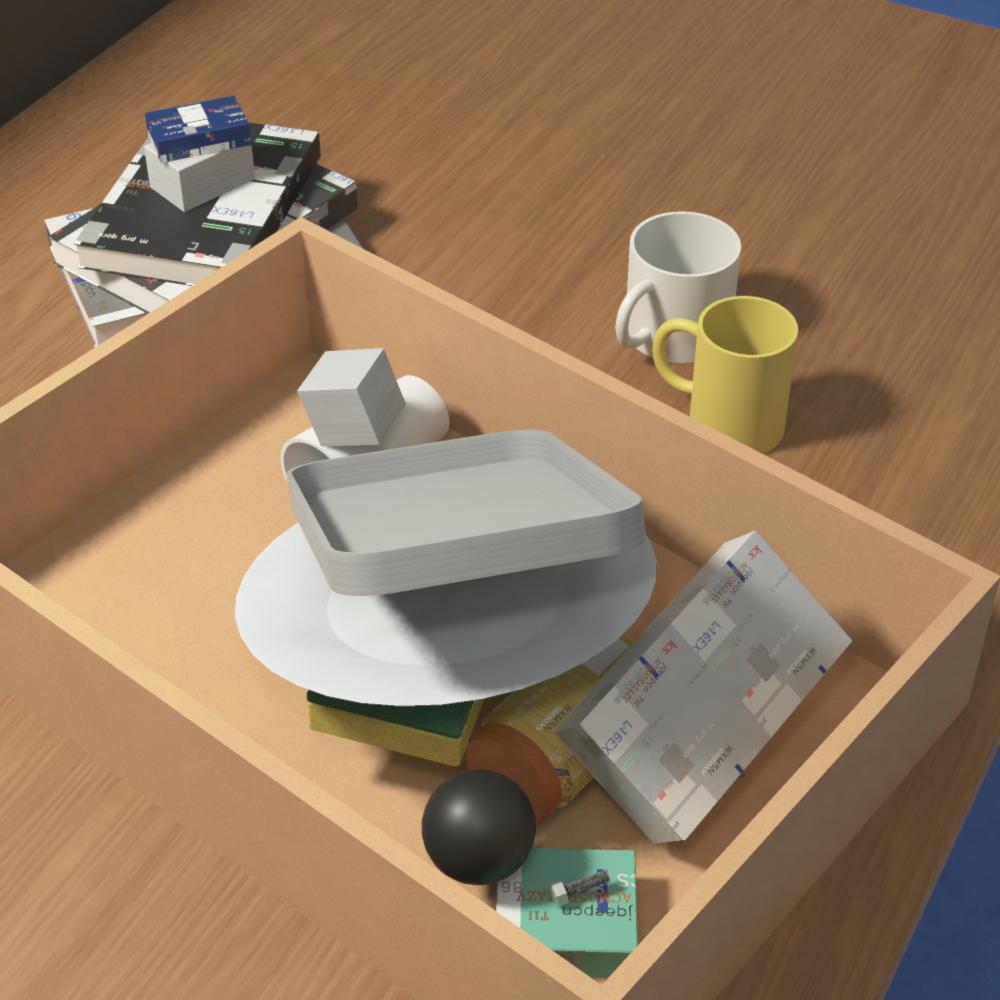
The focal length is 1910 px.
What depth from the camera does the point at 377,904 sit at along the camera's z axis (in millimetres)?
1060

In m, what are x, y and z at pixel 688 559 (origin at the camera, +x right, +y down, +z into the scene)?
(0.133, 0.042, 1.350)

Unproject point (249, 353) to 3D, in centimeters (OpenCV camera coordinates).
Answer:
(-19.2, -11.2, 146.1)

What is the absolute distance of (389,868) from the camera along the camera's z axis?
1.025 metres

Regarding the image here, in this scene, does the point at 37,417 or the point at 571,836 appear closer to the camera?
the point at 571,836

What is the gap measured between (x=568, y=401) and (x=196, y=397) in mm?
291

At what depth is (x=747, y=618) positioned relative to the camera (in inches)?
46.22

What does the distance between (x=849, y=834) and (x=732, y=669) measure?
0.125 metres

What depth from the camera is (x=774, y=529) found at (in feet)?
4.174

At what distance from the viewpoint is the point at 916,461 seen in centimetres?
143.2

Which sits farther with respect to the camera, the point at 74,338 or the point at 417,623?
the point at 74,338

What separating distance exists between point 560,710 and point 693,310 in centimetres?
44.1

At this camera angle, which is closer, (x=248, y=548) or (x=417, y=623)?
(x=417, y=623)

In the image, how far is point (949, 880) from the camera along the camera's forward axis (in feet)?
6.673

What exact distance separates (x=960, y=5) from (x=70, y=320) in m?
2.307

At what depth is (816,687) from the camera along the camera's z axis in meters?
1.265

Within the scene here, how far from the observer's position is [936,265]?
1.612 meters
